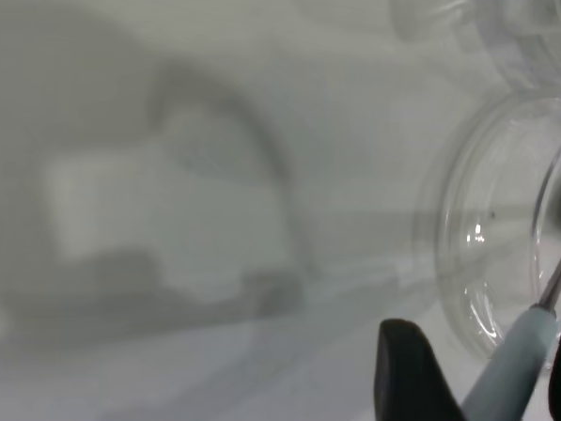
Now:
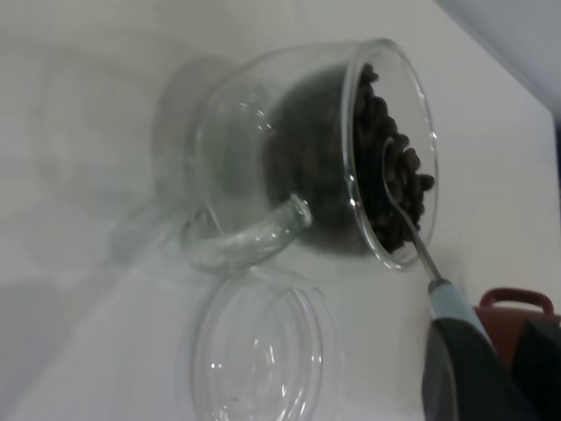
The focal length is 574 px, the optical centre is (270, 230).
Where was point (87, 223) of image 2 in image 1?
out of view
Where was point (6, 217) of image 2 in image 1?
out of view
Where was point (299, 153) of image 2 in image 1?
out of view
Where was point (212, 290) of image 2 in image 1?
[496, 86]
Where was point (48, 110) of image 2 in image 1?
out of view
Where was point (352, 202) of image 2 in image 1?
out of view
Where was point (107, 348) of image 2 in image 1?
[351, 126]
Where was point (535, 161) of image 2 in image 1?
out of view
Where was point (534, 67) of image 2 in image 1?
out of view
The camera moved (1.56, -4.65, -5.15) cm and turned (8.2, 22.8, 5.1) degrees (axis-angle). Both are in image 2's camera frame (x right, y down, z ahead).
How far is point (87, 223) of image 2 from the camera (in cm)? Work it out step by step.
Same point in image 1: out of view, so can't triangulate
Estimated depth ≈ 20.2 cm
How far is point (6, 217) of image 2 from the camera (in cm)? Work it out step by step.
Same point in image 1: out of view, so can't triangulate
Estimated depth ≈ 17.8 cm
